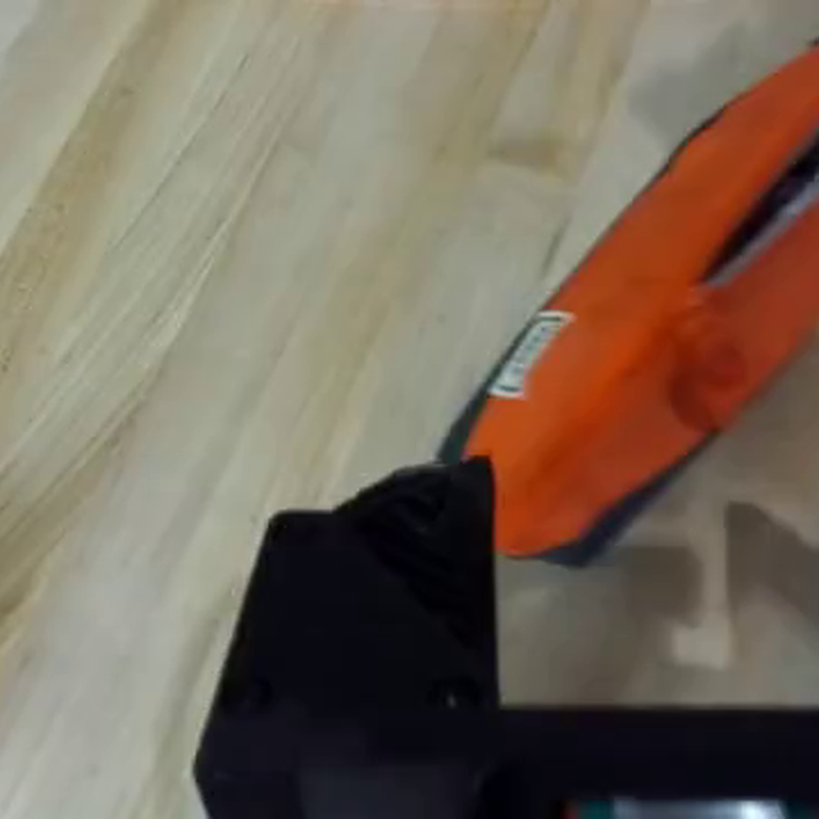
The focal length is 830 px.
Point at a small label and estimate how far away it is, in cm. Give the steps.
Location: (508, 387)
Edge pixels: (503, 396), (555, 313)
Apparent size = √((555 - 503)² + (396 - 313)²) = 98 px
True size ≈ 3.7 cm
Depth = focal length · true size / apparent size = 830 · 3.7 / 98 = 31.3 cm
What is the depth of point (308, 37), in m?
0.394
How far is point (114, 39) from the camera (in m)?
0.395
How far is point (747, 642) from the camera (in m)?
0.322
